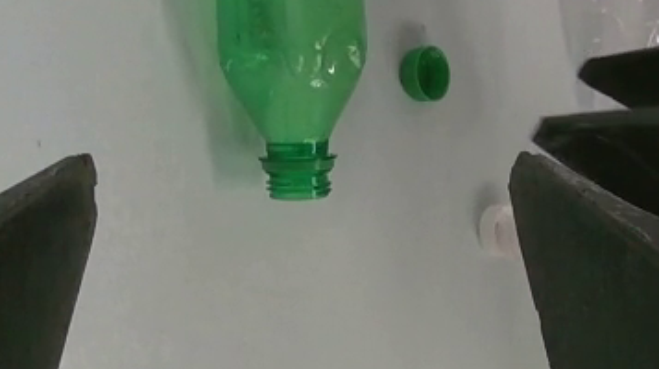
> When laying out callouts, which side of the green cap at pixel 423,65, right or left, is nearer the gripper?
left
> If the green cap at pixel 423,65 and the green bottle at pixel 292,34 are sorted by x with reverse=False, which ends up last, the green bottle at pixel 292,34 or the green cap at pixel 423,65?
the green cap
